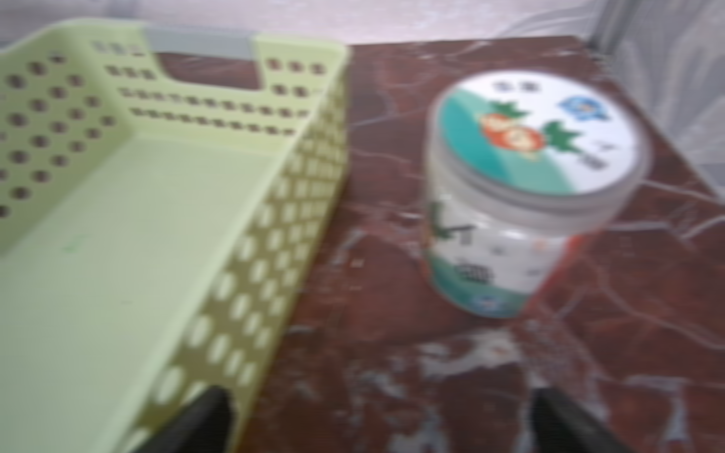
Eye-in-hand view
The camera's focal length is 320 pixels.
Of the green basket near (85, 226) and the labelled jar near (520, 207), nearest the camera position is the labelled jar.
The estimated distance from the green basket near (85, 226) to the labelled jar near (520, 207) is 268 mm.
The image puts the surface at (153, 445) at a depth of 75 mm.
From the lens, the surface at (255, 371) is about 151 mm away.
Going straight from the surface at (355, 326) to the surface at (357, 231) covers 60 mm.
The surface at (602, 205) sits 103 mm from the camera.
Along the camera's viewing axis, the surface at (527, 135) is 123 mm out.
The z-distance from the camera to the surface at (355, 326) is 173 mm.
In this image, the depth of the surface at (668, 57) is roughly 309 mm.
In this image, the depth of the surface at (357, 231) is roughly 210 mm.
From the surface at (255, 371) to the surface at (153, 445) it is 78 mm.
